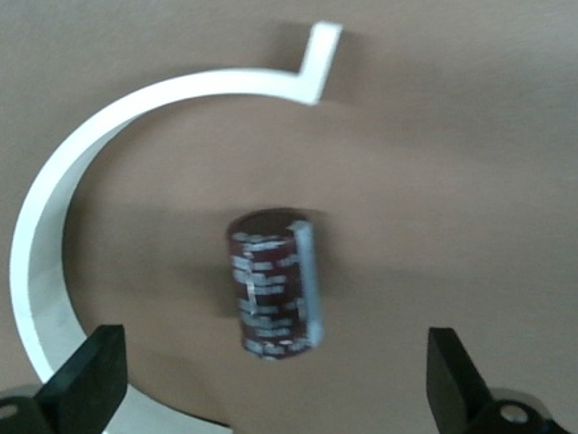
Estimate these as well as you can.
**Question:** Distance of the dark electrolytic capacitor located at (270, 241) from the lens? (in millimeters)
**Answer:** about 170 millimeters

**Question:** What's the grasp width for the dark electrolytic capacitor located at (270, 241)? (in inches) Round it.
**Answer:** about 1 inch

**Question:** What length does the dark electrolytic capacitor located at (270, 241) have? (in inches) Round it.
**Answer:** about 2 inches

